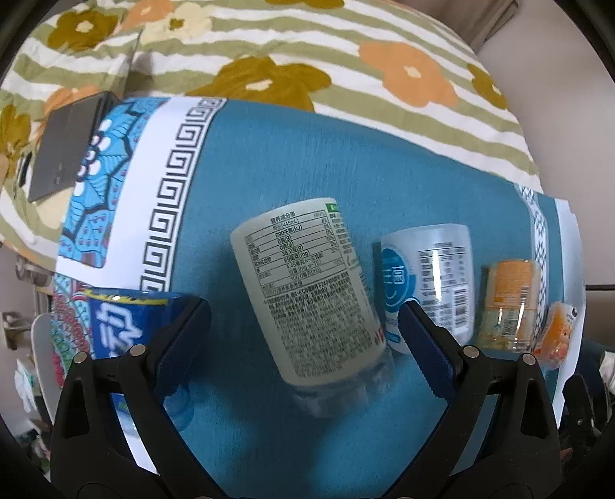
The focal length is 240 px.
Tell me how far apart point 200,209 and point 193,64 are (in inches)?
18.57

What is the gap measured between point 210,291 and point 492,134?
0.728m

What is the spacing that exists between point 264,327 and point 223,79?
482mm

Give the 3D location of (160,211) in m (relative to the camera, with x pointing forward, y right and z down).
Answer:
(0.149, -0.106, -0.018)

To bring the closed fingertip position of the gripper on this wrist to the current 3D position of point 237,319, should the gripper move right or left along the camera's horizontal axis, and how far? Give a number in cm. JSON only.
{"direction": "left", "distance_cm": 4.6}

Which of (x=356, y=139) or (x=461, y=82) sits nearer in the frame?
(x=356, y=139)

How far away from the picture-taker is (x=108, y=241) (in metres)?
0.138

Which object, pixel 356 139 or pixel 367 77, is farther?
pixel 367 77

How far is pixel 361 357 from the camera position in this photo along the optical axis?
0.096 m

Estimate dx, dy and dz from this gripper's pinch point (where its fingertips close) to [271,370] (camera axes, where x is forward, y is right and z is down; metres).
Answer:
(0.013, -0.024, 0.058)

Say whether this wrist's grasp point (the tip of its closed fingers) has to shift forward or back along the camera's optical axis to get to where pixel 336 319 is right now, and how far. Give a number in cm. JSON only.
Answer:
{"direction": "back", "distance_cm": 3.4}

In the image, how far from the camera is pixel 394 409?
149mm

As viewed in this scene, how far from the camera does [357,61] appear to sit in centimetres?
44.1

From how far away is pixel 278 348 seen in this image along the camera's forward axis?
100mm

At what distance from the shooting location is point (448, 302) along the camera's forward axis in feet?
0.357

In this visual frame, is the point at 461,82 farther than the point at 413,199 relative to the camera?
Yes

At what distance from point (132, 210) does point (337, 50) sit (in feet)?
1.818

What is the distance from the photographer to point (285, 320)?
9.8cm

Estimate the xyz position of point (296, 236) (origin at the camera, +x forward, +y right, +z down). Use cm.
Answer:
(10.0, -0.4, 0.0)

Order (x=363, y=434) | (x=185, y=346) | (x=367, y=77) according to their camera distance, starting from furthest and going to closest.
(x=367, y=77)
(x=363, y=434)
(x=185, y=346)

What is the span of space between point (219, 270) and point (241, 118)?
4.79 inches

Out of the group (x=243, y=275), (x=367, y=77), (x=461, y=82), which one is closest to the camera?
(x=243, y=275)

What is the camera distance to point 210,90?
377 millimetres

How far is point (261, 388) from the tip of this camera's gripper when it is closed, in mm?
80

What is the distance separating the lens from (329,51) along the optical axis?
1.423ft

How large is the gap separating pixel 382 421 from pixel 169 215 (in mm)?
235

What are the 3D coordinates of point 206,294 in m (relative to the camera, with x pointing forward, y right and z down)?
(0.146, -0.067, 0.040)
